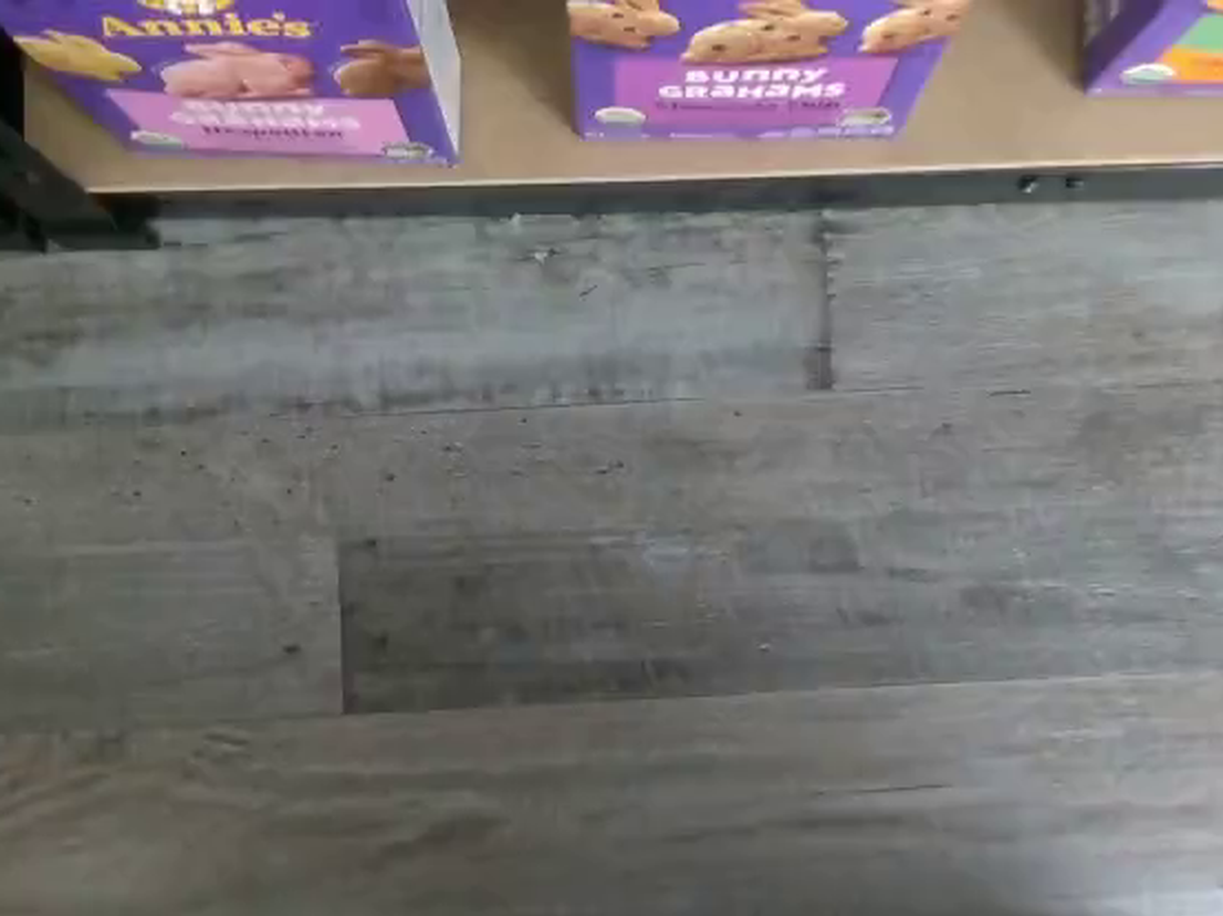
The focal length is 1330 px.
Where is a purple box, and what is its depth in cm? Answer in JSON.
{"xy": [666, 67], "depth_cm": 49.9}
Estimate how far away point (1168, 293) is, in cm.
64.5
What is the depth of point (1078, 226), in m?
0.648
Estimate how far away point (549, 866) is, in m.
0.623
